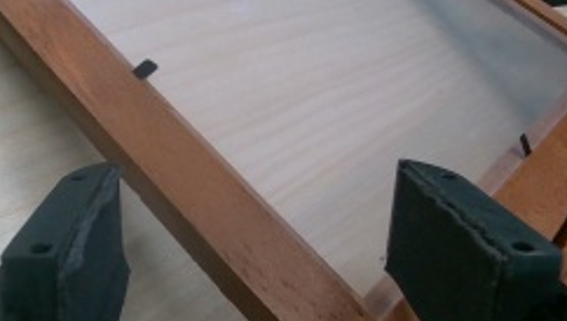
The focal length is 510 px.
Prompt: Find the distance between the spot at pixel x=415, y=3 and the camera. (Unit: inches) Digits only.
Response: 11.4

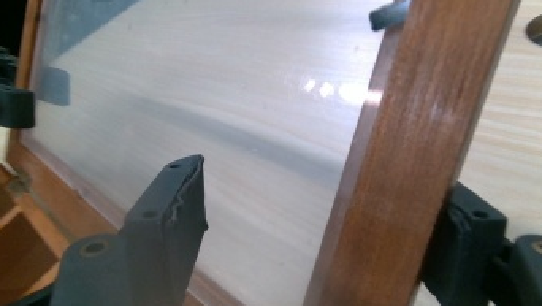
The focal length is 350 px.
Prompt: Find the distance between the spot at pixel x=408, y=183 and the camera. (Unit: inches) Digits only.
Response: 2.7

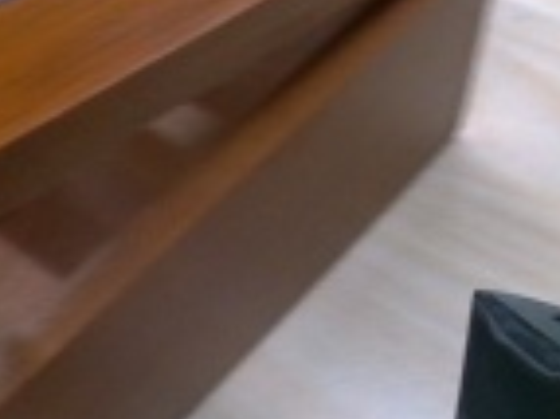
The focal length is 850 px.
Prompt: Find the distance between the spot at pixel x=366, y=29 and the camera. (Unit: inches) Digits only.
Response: 5.8

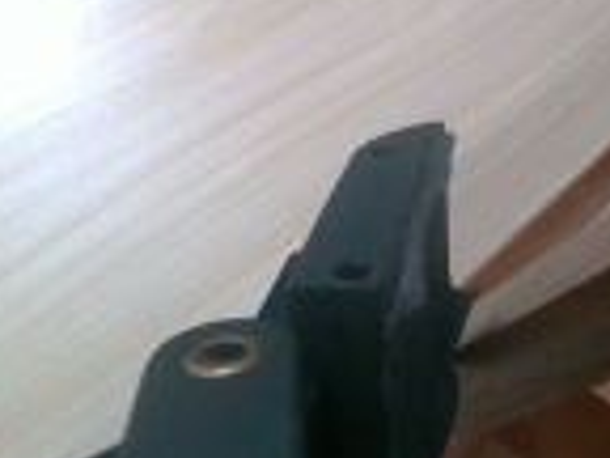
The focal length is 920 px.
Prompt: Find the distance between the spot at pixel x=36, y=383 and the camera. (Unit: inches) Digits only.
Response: 10.6

